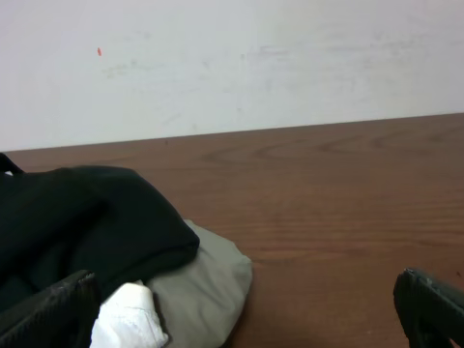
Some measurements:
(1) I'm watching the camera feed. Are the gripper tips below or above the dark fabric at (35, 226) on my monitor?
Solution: Below.
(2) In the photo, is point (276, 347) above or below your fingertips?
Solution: Below.
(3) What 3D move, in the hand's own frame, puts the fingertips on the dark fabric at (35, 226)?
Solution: 12.6 cm to the left / 3.7 cm down / 8.1 cm forward.
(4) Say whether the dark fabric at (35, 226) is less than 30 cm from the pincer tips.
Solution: Yes.
